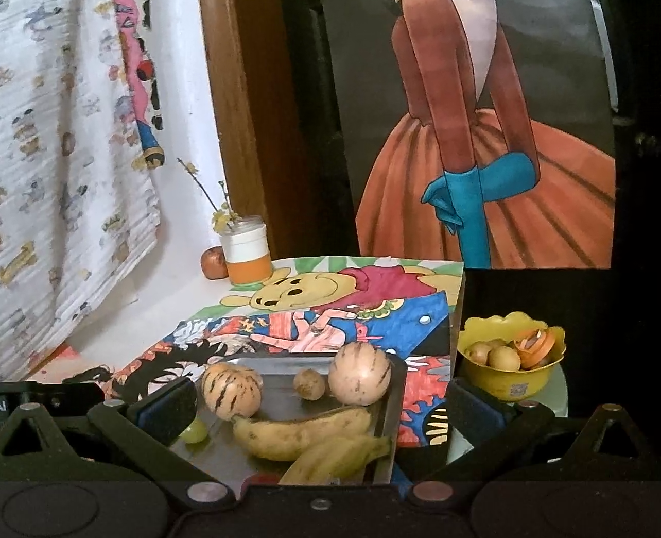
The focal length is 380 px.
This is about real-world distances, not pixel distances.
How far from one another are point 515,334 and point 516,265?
0.518 feet

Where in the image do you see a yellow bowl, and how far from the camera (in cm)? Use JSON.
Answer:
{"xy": [509, 381], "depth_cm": 58.5}

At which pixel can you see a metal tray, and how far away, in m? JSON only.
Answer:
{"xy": [394, 397], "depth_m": 0.290}

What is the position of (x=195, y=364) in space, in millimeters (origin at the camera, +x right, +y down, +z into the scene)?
(-156, 109, 415)

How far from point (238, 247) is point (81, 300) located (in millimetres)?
270

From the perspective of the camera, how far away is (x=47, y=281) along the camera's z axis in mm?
404

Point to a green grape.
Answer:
[195, 432]

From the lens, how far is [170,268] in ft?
2.169

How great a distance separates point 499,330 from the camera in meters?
0.732

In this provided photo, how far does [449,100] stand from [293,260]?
456mm

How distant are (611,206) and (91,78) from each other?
39.00 inches

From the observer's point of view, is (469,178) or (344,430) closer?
(344,430)

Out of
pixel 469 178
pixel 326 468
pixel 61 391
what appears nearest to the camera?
pixel 61 391

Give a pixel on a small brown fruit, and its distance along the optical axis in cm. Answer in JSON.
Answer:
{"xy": [309, 384], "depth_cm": 31.7}

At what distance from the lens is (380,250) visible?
2.917 feet

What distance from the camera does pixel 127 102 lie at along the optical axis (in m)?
0.521

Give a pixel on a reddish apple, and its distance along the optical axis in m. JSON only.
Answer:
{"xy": [213, 262], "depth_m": 0.688}

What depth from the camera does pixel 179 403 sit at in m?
0.104

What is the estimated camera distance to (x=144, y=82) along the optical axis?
1.896 ft

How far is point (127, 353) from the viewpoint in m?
0.453

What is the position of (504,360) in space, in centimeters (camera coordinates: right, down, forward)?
(30.3, 15.6, 60.5)

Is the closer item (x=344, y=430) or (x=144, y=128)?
(x=344, y=430)
